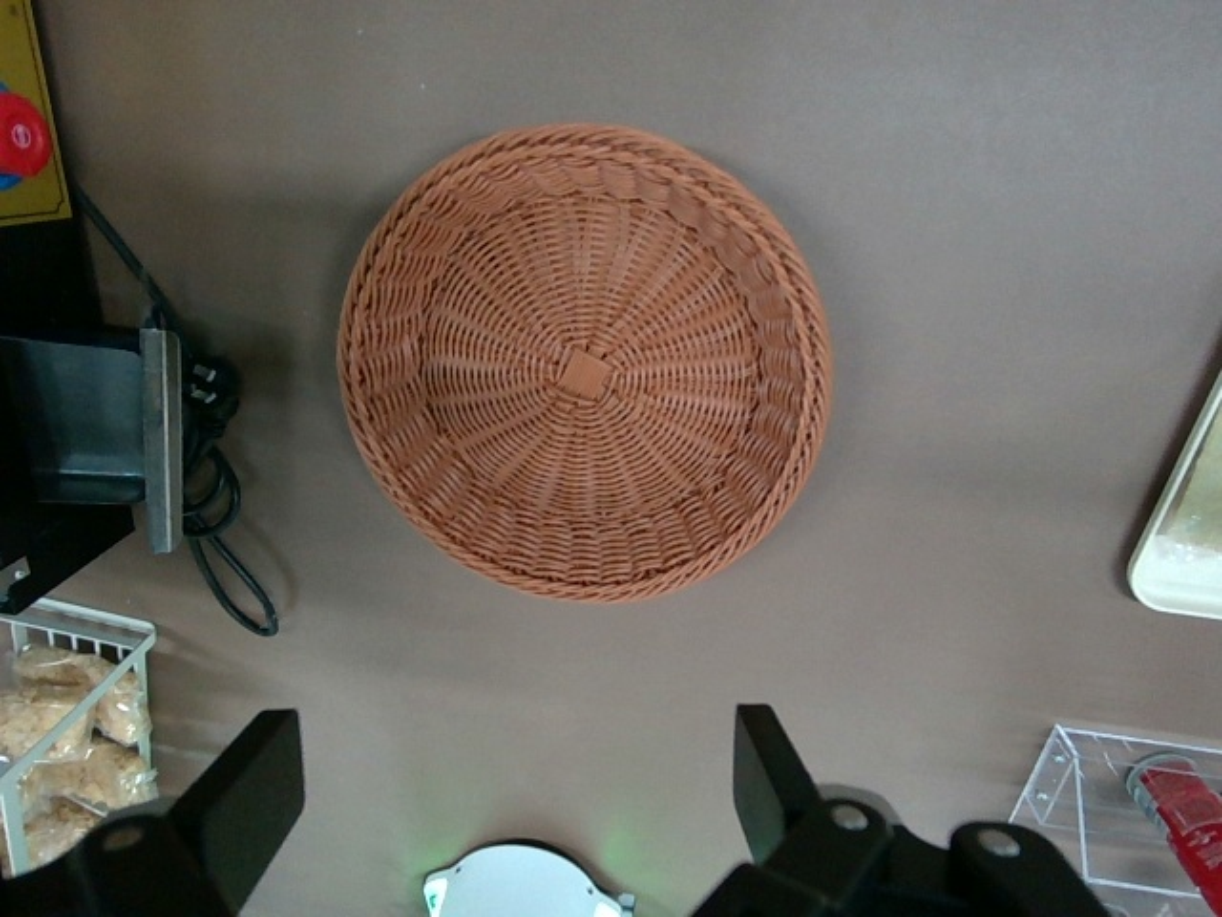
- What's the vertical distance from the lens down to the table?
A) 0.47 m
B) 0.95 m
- A
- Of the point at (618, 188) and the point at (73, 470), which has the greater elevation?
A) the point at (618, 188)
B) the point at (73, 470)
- B
